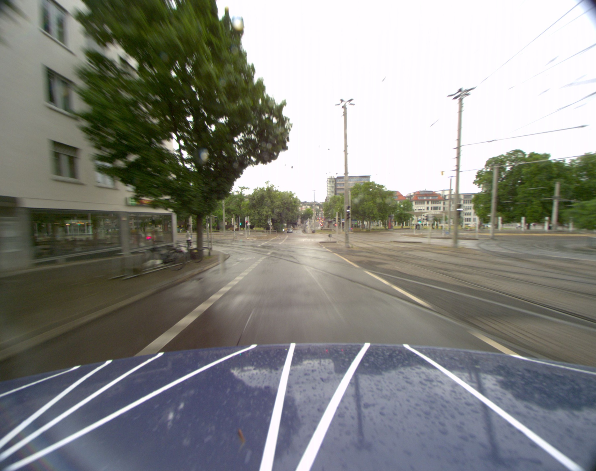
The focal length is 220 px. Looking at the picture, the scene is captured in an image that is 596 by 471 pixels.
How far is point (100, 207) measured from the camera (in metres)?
11.7

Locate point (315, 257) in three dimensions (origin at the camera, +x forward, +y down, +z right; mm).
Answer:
(12416, 1233, 955)

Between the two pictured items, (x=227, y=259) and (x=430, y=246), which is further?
(x=430, y=246)

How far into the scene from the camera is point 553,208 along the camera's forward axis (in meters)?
54.7

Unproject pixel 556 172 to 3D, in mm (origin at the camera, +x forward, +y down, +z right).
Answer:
(57732, -16174, 66003)

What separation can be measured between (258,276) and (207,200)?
6213 mm

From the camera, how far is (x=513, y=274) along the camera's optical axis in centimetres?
740

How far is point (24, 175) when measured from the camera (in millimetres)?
8505

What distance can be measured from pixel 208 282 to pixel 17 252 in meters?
7.99

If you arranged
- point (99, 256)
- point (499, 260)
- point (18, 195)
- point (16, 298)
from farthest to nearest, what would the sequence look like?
point (99, 256), point (499, 260), point (18, 195), point (16, 298)

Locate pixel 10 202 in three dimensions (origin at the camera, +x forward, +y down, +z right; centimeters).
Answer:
(724, -112, -977)

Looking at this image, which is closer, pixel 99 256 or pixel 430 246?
pixel 99 256

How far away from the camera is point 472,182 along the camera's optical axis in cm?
7130

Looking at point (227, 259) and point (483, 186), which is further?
point (483, 186)

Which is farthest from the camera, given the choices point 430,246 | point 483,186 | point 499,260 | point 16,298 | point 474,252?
point 483,186

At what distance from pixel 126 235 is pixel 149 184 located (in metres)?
7.26

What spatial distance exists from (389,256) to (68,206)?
16140mm

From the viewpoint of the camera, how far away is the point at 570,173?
56638 mm

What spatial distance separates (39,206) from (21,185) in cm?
93

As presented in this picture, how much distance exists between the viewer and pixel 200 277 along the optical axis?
8316 millimetres

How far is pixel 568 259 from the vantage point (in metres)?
10.6

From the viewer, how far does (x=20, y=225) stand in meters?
8.41

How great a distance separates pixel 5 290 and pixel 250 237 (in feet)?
105
